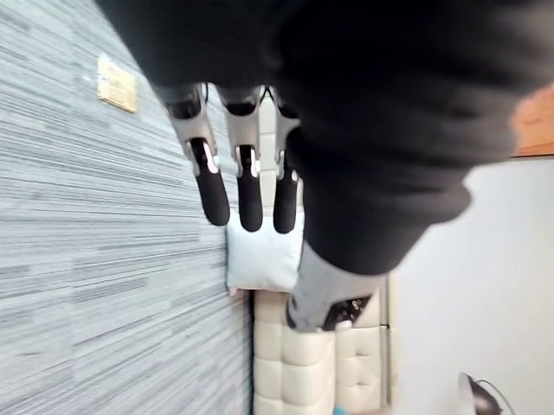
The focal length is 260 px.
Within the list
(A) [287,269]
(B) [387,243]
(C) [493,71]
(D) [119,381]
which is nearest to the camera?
(C) [493,71]

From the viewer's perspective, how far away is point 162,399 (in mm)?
825

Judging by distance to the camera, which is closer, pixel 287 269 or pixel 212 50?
pixel 212 50

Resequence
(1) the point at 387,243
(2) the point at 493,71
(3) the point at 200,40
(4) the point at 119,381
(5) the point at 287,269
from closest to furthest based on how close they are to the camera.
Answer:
(3) the point at 200,40 < (2) the point at 493,71 < (1) the point at 387,243 < (4) the point at 119,381 < (5) the point at 287,269

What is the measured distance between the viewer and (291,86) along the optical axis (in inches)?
3.95

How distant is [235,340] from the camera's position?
122.2 centimetres

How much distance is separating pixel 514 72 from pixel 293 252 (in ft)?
3.50

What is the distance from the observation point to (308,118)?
0.358ft

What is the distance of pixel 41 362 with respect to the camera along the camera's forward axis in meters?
0.53

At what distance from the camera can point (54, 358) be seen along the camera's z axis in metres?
0.56

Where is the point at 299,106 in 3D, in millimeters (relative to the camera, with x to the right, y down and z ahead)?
(6, -45, 108)

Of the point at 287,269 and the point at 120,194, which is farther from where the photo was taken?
the point at 287,269

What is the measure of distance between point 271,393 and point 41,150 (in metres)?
1.33

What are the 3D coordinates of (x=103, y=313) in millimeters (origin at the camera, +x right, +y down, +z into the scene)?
(-459, 248, 664)

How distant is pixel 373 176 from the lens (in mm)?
113

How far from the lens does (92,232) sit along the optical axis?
2.115 feet

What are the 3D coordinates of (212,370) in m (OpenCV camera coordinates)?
(-0.292, 0.628, 1.062)

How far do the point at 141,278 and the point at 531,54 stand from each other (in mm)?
885

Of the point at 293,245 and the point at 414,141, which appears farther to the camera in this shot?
the point at 293,245

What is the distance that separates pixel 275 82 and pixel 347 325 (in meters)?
0.17

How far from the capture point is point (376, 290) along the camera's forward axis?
0.546ft

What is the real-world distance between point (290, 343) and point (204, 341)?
0.43m

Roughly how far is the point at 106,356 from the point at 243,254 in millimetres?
593
